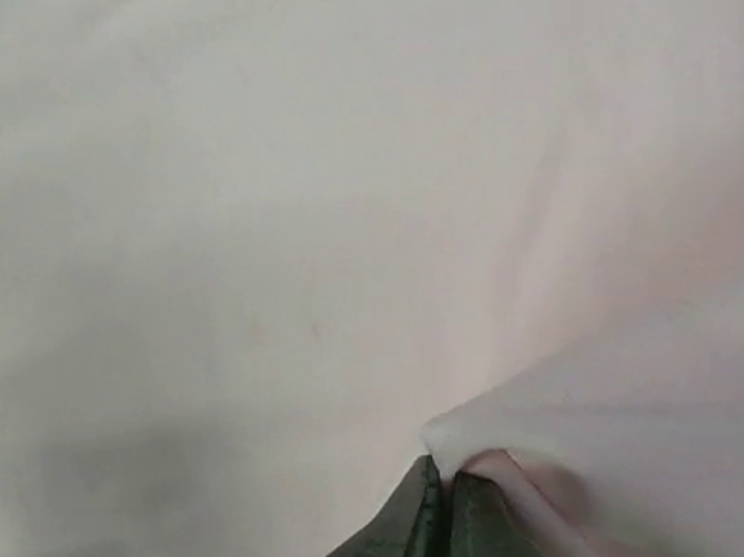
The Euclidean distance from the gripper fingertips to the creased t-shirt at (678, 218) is 15.0cm.
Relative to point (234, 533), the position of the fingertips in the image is higher.
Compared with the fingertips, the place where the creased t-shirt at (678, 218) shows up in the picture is higher.
